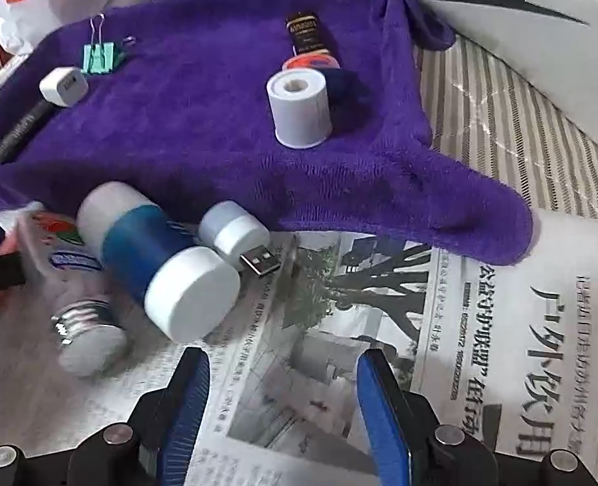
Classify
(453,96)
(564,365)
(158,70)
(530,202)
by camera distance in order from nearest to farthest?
(564,365) → (530,202) → (453,96) → (158,70)

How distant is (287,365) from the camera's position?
0.145 metres

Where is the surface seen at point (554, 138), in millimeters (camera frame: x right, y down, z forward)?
(152, -63, 196)

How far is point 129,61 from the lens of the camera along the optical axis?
0.953 ft

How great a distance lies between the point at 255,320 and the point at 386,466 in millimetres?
89

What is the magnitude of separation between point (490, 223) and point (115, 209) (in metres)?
0.152

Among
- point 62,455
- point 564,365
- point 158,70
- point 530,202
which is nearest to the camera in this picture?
point 62,455

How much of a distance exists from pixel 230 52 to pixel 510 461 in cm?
29.2

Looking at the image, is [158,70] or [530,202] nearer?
[530,202]

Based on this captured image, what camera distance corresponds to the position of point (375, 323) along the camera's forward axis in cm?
15.0

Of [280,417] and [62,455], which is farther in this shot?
[280,417]

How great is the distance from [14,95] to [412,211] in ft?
1.120

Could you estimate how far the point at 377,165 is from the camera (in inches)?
5.63

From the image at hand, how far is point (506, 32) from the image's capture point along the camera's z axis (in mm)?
204

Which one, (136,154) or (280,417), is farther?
(136,154)

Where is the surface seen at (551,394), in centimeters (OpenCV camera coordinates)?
(9.5, 5.5, 12.0)

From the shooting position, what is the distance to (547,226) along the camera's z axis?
15.5 centimetres

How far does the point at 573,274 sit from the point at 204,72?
0.839 ft

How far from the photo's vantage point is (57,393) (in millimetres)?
146

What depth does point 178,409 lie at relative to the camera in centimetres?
8.4

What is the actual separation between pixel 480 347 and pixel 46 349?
192 millimetres

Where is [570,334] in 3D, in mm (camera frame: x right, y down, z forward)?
(108, 35, 129)

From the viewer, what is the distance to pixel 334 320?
0.153 meters
